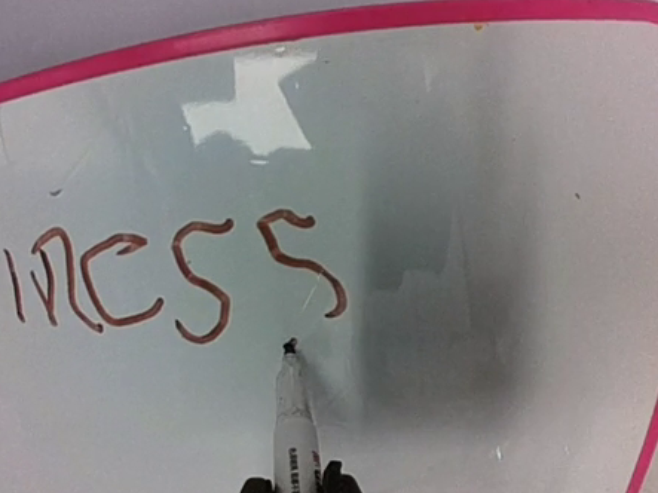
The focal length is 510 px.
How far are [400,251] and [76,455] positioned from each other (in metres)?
0.14

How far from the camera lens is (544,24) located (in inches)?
4.20

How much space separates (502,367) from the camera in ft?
0.47

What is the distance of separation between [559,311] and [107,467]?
0.17m

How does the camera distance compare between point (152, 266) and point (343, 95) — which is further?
point (152, 266)

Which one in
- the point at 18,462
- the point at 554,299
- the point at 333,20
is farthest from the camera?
the point at 18,462

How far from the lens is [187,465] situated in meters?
0.17

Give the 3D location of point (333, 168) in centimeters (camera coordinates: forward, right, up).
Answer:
(12.4, 0.1, 1.9)

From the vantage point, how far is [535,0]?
10.5cm

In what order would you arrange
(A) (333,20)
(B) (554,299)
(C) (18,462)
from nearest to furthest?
1. (A) (333,20)
2. (B) (554,299)
3. (C) (18,462)

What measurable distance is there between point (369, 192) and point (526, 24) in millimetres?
57

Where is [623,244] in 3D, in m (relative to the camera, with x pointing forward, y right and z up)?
(0.126, 0.082, 0.000)

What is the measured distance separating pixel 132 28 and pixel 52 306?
1.737ft

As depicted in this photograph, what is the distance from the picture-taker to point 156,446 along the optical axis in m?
0.16

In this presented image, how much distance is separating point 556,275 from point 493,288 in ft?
0.06

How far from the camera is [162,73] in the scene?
0.382ft

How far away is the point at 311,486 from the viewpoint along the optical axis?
0.09m

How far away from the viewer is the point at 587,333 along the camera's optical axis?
0.451 ft

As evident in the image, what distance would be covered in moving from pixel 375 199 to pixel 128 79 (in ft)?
0.23

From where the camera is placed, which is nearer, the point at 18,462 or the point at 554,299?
the point at 554,299

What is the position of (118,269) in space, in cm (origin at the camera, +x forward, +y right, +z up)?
(13.8, -6.0, -0.7)

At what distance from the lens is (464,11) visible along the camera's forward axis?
0.353ft

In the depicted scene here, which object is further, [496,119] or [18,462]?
[18,462]
